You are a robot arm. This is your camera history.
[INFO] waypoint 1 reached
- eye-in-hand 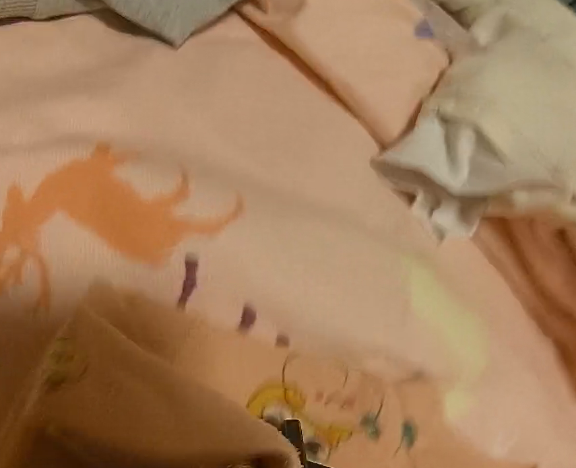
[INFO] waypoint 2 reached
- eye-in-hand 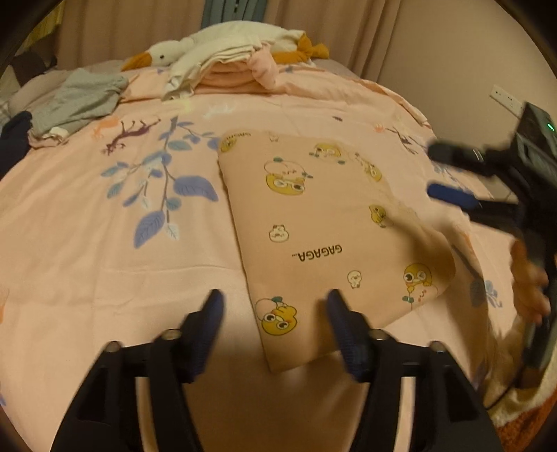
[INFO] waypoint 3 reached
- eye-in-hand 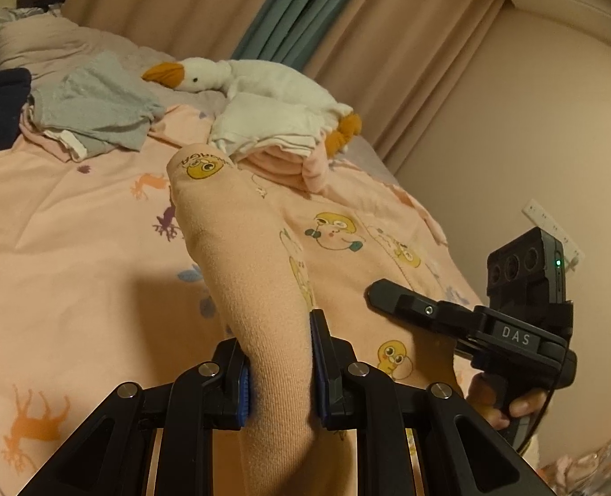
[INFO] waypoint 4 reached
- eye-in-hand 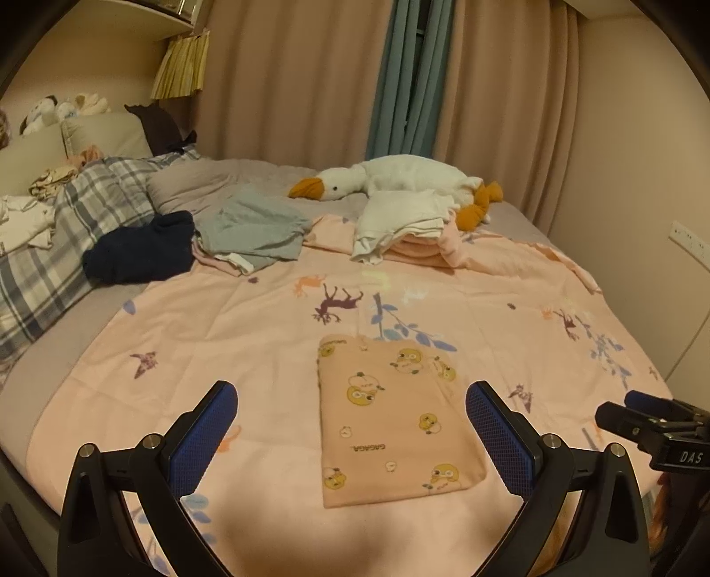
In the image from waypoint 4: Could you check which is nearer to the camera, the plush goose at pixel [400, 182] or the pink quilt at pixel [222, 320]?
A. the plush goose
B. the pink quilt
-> B
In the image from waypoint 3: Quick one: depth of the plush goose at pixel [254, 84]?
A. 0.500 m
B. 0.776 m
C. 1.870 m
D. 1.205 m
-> B
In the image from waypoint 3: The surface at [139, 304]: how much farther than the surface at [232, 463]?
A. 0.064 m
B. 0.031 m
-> A
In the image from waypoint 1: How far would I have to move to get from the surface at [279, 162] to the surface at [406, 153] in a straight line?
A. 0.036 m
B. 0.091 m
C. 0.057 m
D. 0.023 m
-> B
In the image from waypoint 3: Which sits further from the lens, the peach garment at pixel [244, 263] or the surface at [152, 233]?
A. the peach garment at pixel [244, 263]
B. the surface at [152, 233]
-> B
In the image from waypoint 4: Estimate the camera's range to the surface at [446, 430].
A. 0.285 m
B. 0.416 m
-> A
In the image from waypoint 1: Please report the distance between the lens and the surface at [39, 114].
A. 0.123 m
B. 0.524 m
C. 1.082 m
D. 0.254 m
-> A
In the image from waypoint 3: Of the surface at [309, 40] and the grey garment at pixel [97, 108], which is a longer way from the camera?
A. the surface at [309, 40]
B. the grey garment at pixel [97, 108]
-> A
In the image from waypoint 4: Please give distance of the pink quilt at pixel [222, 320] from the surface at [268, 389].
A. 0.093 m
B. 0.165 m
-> B
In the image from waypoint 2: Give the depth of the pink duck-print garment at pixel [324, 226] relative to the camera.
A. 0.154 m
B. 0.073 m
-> A
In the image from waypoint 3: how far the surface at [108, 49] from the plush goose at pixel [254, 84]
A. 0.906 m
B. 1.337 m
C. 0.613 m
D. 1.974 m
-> C
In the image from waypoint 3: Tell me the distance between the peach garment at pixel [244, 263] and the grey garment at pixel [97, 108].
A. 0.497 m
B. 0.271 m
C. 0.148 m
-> A
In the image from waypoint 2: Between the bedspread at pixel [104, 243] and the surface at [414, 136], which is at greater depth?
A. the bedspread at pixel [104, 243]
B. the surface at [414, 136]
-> B
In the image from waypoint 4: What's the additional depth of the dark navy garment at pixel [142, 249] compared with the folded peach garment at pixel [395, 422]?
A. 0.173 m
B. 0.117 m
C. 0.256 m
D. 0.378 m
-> A
